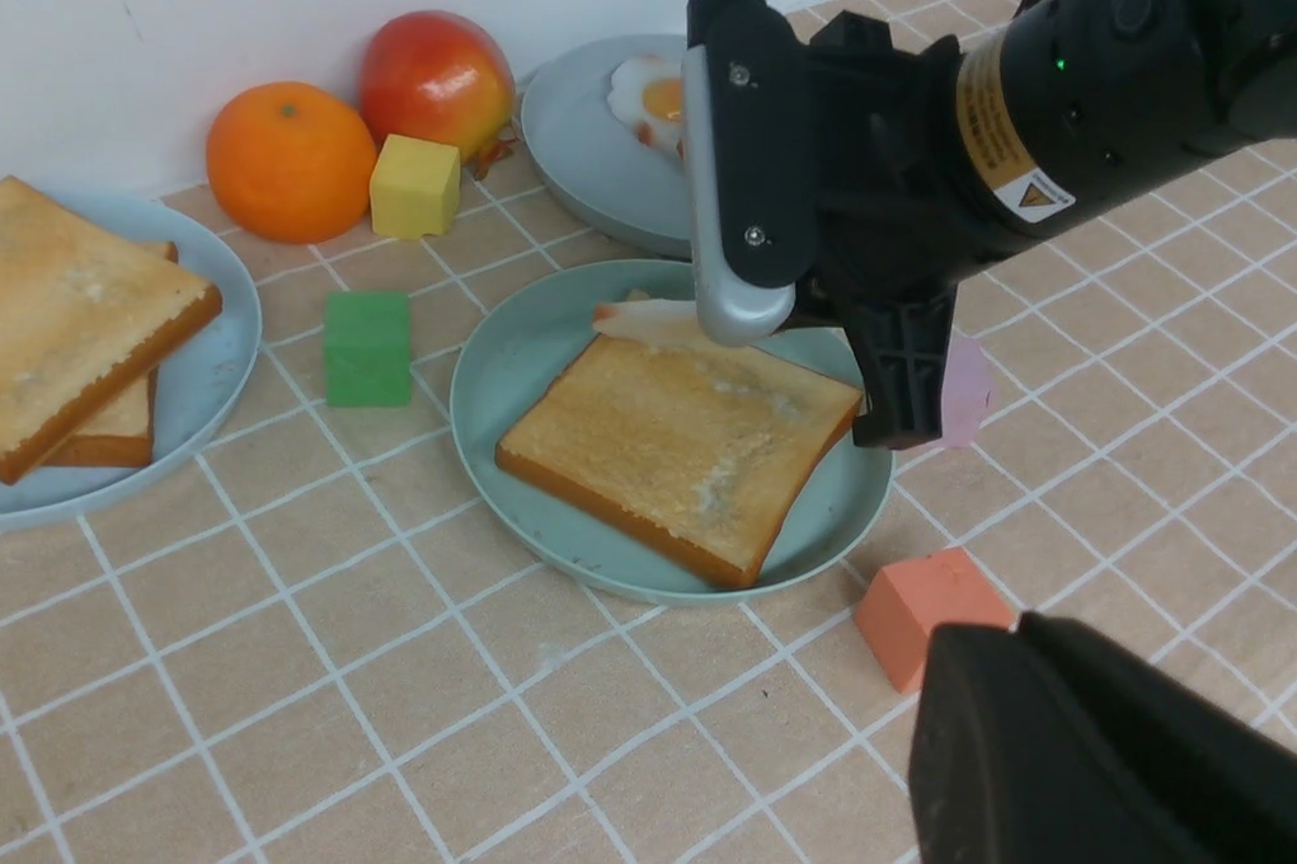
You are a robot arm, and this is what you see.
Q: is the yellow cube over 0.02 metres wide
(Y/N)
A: Y
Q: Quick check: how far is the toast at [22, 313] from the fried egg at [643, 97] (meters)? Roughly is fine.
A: ~0.35 metres
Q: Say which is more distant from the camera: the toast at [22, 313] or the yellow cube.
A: The yellow cube
